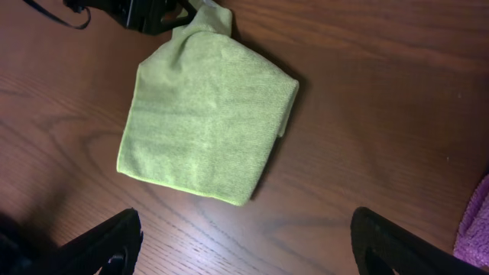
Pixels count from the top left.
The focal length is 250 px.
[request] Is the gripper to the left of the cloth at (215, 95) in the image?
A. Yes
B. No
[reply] B.
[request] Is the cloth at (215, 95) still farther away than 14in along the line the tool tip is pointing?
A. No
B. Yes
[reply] A.
